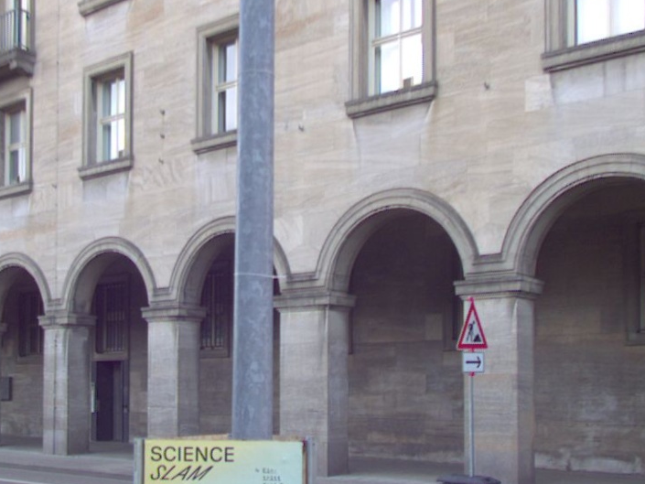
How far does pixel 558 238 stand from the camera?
60.1ft

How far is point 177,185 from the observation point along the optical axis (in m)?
19.5

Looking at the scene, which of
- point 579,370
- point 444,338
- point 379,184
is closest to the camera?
point 379,184

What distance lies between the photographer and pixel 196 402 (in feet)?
63.0

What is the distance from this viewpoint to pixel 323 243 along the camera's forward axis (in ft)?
56.2

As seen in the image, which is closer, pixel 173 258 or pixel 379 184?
pixel 379 184

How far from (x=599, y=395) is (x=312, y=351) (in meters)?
5.35

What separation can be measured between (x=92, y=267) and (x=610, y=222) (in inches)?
440

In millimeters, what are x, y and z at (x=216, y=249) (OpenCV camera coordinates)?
(-2271, 154, 19302)

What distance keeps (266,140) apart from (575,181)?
1171cm

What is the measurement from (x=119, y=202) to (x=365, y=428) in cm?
738

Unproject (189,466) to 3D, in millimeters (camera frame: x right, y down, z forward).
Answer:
(-2790, 4582, 18725)

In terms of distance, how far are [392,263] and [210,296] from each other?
17.4 ft

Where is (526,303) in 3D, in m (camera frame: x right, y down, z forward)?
(3.20, 0.99, 15.13)

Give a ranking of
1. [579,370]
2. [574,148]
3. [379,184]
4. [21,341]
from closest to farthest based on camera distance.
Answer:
1. [574,148]
2. [379,184]
3. [579,370]
4. [21,341]

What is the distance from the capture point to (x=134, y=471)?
58.1 feet

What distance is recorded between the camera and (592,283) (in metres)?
17.8

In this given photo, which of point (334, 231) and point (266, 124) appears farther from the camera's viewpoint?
point (334, 231)

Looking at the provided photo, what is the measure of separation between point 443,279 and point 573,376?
3.24 metres

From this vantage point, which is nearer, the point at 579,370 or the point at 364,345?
the point at 579,370

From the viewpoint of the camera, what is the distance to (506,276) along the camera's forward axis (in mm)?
15002

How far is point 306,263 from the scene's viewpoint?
1730 centimetres

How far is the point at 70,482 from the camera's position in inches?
650
